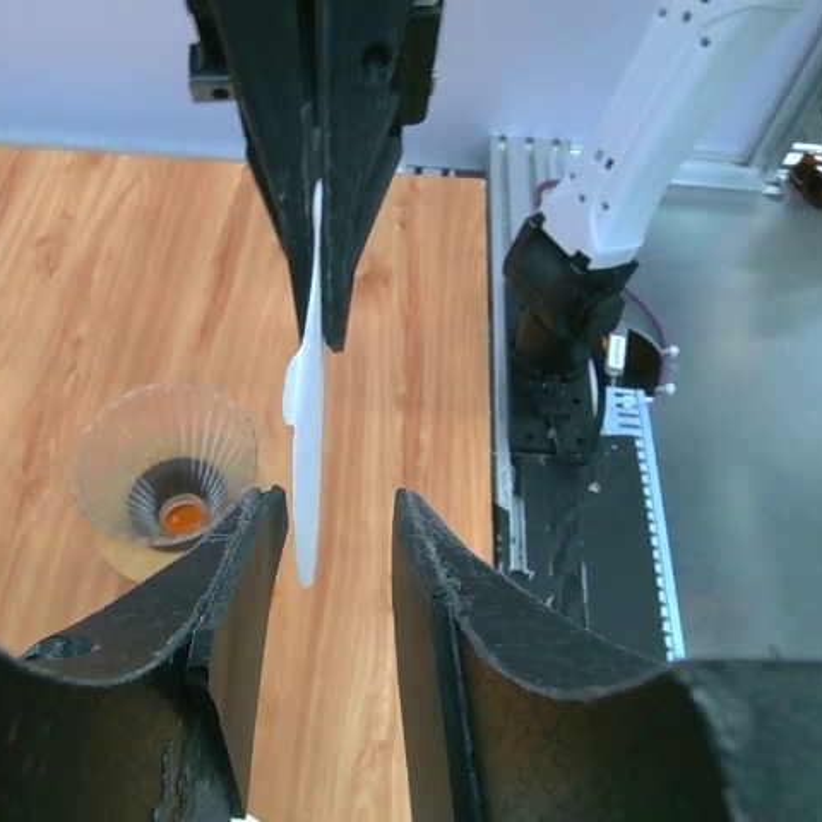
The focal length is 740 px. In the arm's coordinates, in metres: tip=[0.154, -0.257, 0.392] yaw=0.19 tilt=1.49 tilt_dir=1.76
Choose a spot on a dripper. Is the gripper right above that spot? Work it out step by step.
Dripper: at (163, 463)
Going straight down, the gripper lands at: (344, 788)
Offset right in the picture ≈ -0.104 m
Offset up in the picture ≈ 0.149 m
Picture right, in the arm's axes = (cos(yaw), sin(yaw)) = (cos(0.19), sin(0.19)) = (0.982, 0.189)
Picture up, in the arm's axes = (-sin(yaw), cos(yaw)) = (-0.189, 0.982)
Move = offset right * picture right + offset up * picture up = -0.104 * (0.982, 0.189) + 0.149 * (-0.189, 0.982) = (-0.130, 0.127) m
New position = tip + move = (0.154, -0.257) + (-0.130, 0.127) = (0.024, -0.130) m
Length of the move = sqrt((-0.130)^2 + 0.127^2) = 0.182 m
Lined up (within 0.02 m)? 0.182 >= 0.02, so no
